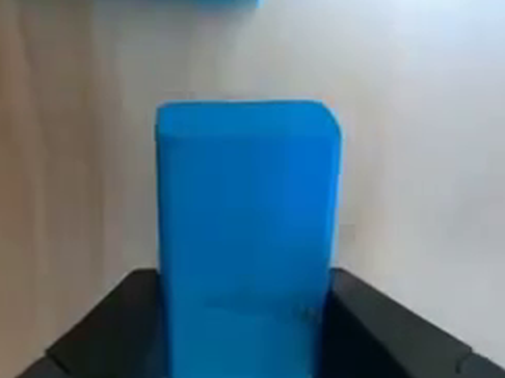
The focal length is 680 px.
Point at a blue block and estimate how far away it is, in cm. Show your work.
Position in the image: (246, 152)
Endpoints: (167, 319), (319, 319)
Apparent span = 319 - 167 = 152 px
True span ≈ 2.1 cm
Depth = focal length × true span / apparent span = 680 × 2.1 / 152 = 9.4 cm
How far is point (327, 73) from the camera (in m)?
0.116
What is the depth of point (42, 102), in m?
0.122
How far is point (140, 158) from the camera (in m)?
0.124
